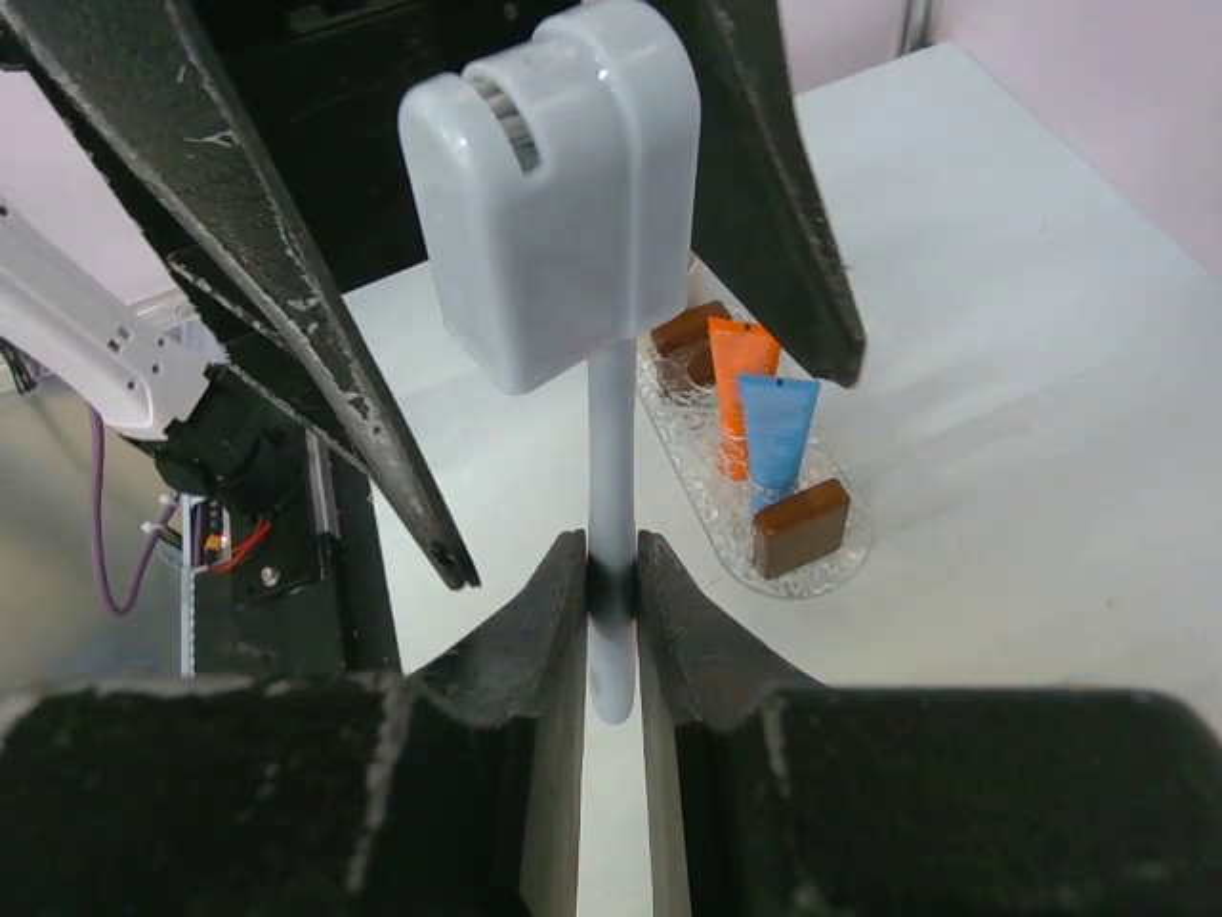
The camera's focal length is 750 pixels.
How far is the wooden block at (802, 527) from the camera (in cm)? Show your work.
Real size ~ 6.3 cm
Edges: (755, 549), (848, 508)
Size in the image = sqrt((848 - 755)**2 + (549 - 508)**2) = 102 px
Depth = focal length * real size / size in the image = 750 * 6.3 / 102 = 46.3 cm
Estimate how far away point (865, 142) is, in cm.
73.6
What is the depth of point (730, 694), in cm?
7.2
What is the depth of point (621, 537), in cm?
12.7
